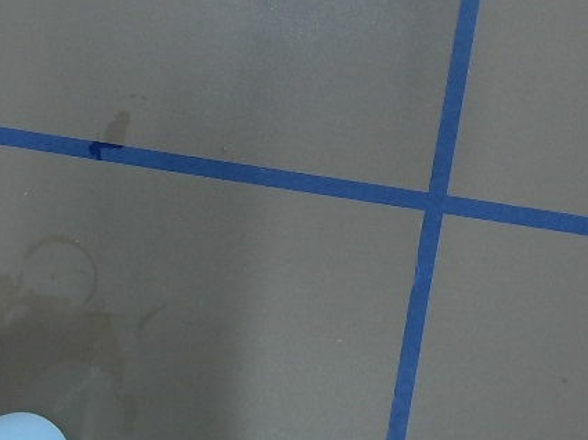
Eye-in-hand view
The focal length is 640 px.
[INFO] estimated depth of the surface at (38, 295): 34.8 cm
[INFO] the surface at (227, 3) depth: 35.4 cm
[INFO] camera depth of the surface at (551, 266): 35.9 cm
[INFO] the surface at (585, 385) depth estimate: 35.9 cm
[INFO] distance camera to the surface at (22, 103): 34.9 cm
